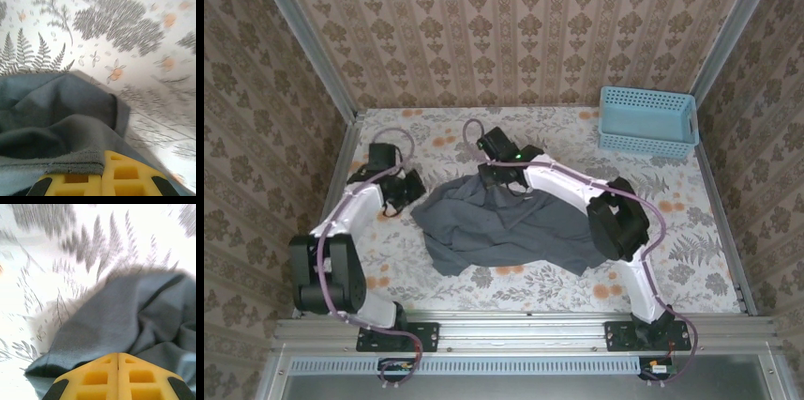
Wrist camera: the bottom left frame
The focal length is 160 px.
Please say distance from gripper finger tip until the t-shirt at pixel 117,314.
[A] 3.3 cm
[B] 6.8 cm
B
